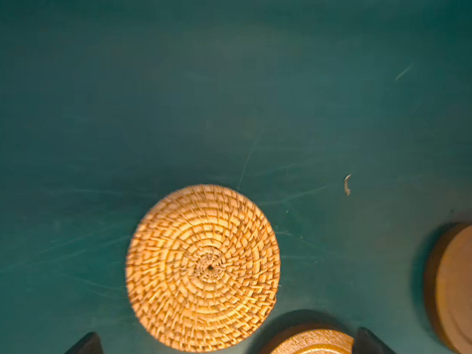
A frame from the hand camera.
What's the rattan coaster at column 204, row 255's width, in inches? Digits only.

4.1

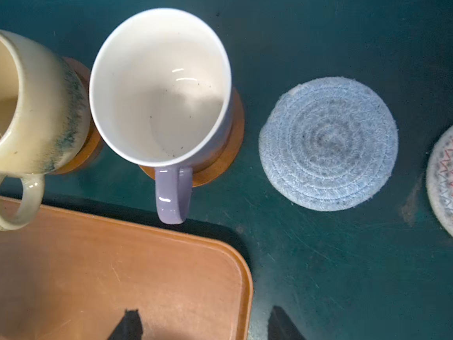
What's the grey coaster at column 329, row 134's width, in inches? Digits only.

4.2

